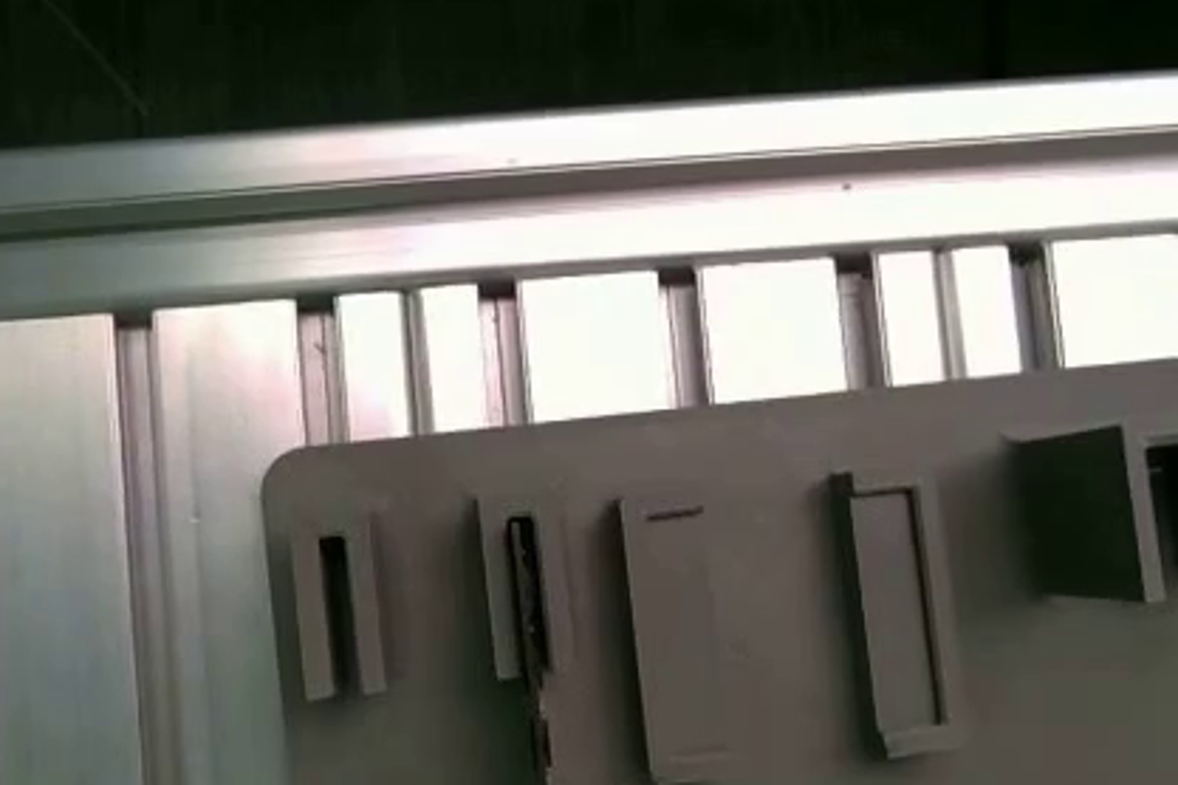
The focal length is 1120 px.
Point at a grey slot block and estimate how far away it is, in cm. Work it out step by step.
Location: (899, 580)
Opposite edges: (885, 478), (919, 753)
Size in pixels = √((919 − 885)² + (753 − 478)²) = 277 px
Physical size ≈ 5.6 cm
Distance from the camera = focal length × physical size ÷ size in pixels = 1120 × 5.6 ÷ 277 = 22.6 cm
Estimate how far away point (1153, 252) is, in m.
0.25
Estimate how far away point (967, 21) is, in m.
1.08
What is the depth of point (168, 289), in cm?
24.1
